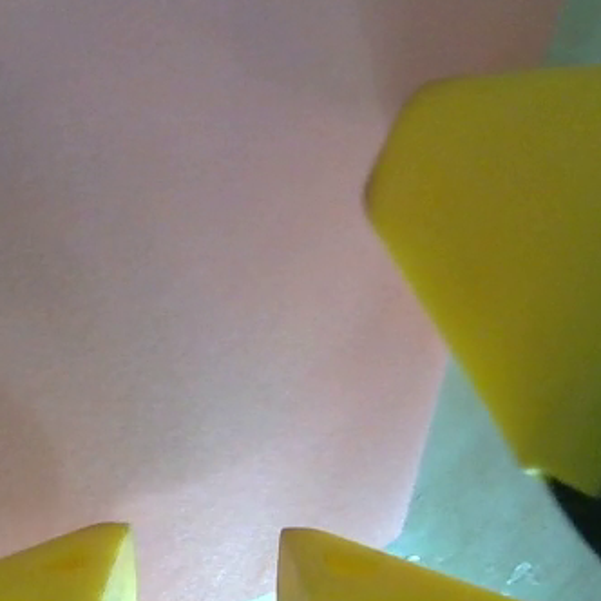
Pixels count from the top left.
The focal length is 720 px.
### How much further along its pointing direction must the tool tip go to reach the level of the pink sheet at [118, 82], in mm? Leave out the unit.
9

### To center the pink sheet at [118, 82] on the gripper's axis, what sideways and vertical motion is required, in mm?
left 10 / up 60

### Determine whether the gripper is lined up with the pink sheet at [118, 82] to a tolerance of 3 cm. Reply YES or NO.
NO.

